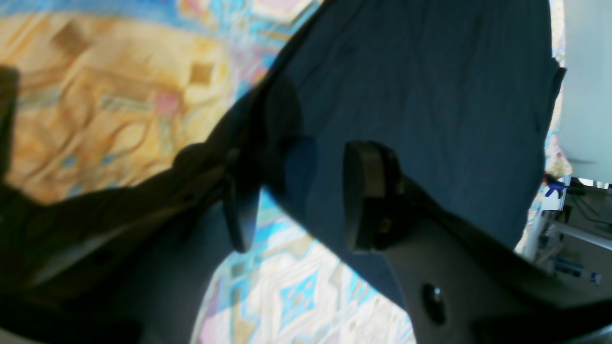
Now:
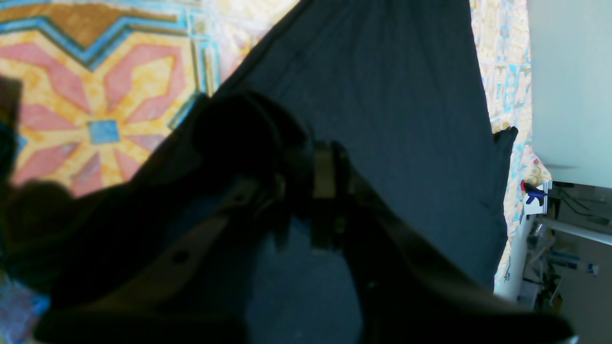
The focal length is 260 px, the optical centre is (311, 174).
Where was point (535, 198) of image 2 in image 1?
[555, 191]
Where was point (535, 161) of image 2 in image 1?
[558, 154]
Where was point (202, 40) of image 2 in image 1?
out of view
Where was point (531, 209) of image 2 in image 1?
[549, 202]
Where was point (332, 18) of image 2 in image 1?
out of view
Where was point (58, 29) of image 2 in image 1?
out of view
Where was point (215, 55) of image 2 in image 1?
out of view
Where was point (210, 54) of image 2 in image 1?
out of view
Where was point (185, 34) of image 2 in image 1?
out of view
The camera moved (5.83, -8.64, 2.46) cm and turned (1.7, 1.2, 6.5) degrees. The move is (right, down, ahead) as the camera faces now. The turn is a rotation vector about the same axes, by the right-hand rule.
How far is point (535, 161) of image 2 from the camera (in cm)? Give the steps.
Same point in image 1: (558, 154)
Lens distortion: small
Without the rotation = (558, 154) rotated by (-1.7, -1.2, -6.5) degrees = (544, 135)
Parallax in y = 135 - 161 = -26 px
Pixels from centre = 135 - 174 = -39 px
Depth = (focal length * move down - pixels from centre * move ahead) / parallax = (260 * (-8.64) - (-39) * 2.46) / (-26) = (-2246.4 - (-95.94)) / (-26) = -2150.46 / (-26) = 82.7 cm
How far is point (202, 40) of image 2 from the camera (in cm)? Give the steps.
Same point in image 1: out of view, so can't triangulate
Depth ≈ 10.8 cm
